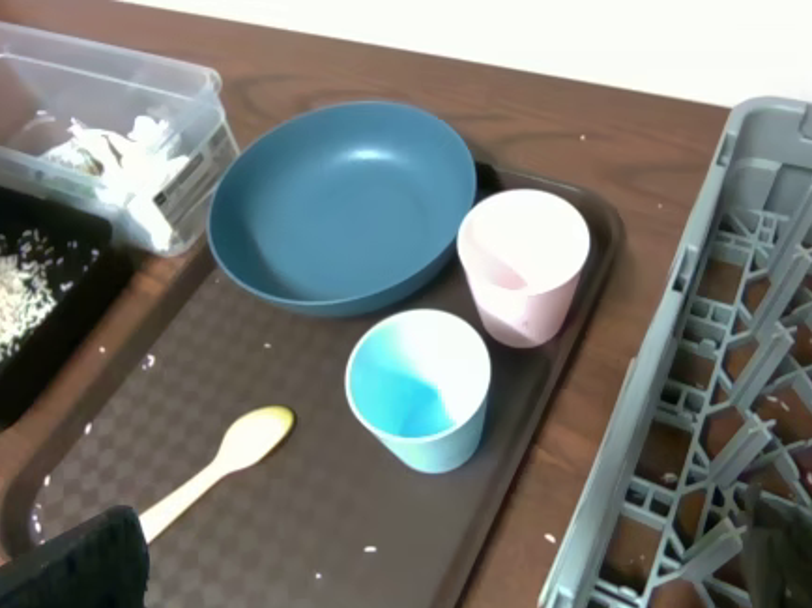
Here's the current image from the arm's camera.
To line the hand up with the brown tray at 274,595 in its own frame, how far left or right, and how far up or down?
Left by 9.2 cm, down by 21.0 cm.

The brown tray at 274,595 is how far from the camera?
34.7 cm.

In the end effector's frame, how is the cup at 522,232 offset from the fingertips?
Right by 5.5 cm, down by 2.9 cm, forward by 30.0 cm.

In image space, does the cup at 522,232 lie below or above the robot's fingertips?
Above.

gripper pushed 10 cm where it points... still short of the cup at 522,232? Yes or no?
Yes.

